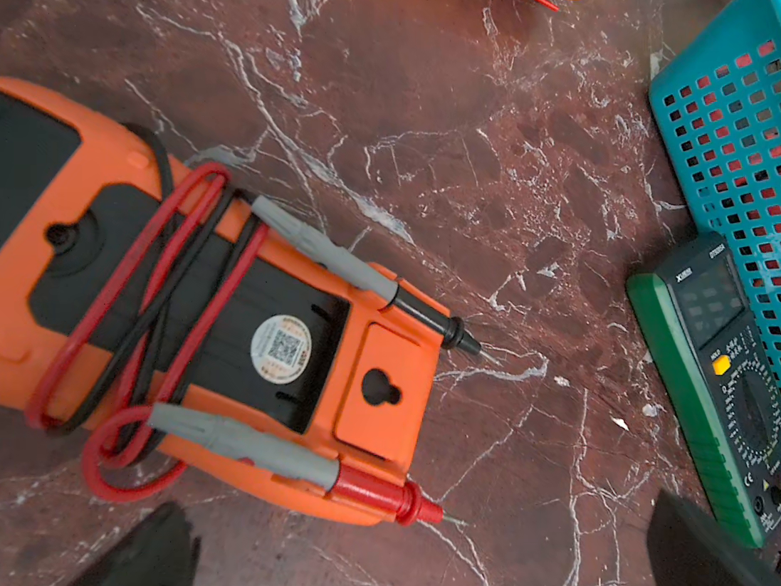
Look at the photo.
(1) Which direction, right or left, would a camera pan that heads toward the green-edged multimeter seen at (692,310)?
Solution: right
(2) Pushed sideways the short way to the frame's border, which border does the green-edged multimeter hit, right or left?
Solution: right
